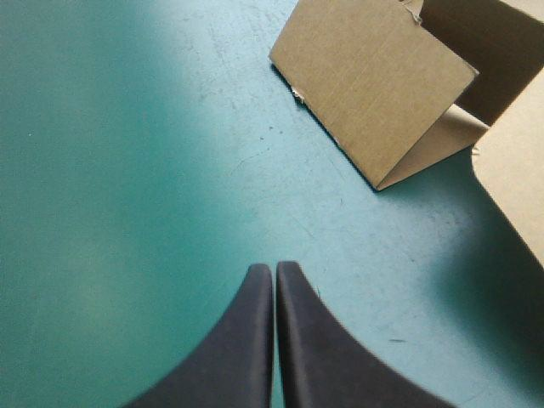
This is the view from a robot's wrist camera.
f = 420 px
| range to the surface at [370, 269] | 26.8 cm. |
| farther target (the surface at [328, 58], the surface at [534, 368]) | The surface at [328, 58]. |
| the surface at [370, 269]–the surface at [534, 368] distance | 9.8 cm. |
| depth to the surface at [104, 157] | 35.2 cm. |
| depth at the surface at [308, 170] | 31.8 cm. |
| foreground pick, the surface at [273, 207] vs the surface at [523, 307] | The surface at [523, 307]. |
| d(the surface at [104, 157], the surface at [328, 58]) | 20.0 cm. |
